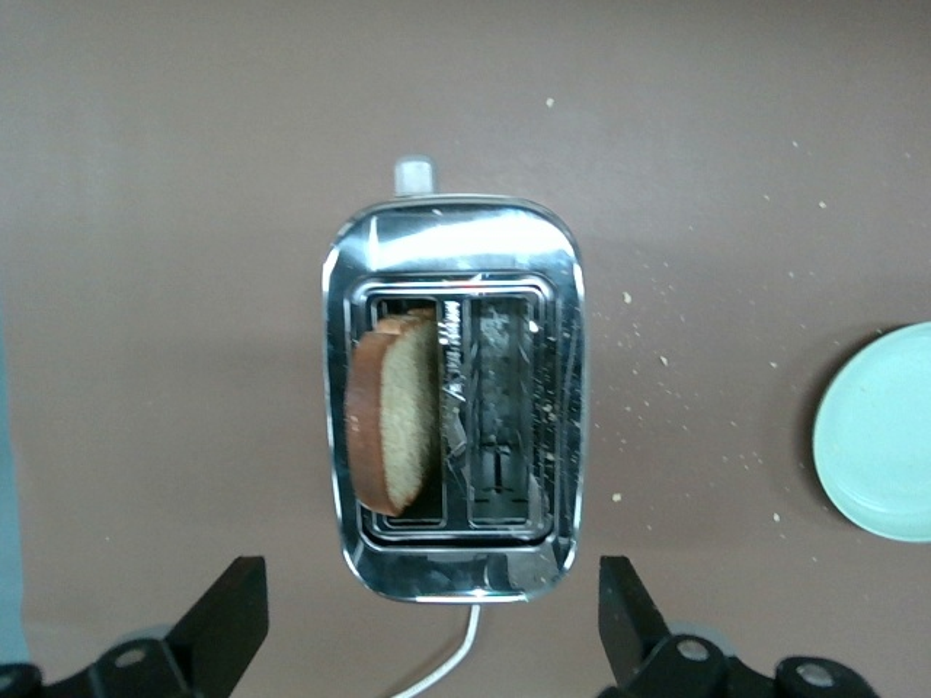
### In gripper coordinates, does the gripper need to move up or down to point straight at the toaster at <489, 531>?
Down.

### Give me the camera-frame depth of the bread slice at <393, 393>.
About 29.9 cm.

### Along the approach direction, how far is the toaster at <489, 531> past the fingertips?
About 17.3 cm.

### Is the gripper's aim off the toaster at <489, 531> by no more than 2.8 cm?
No.

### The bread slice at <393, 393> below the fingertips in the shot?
No.

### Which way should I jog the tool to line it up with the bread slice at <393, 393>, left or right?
Left.

